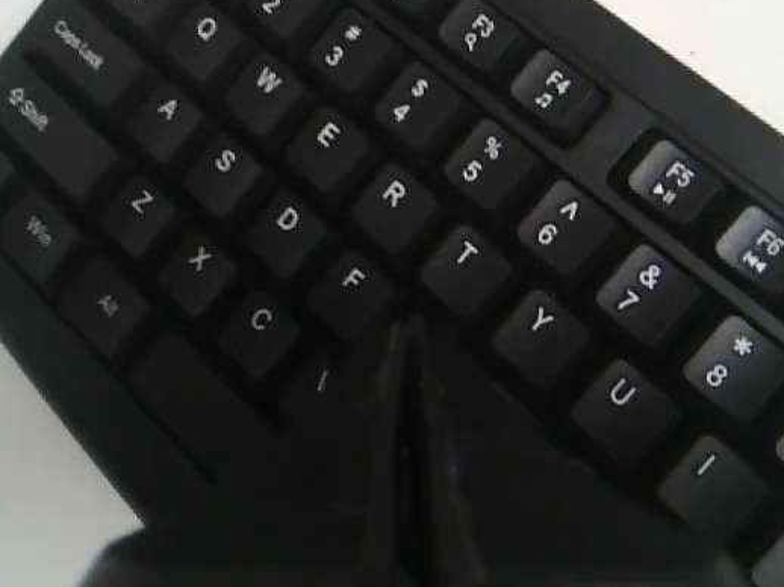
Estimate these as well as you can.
move needed by the fingertips to reach the keyboard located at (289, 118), gripper frame
Answer in cm.

left 2.5; up 3.4; forward 5.6

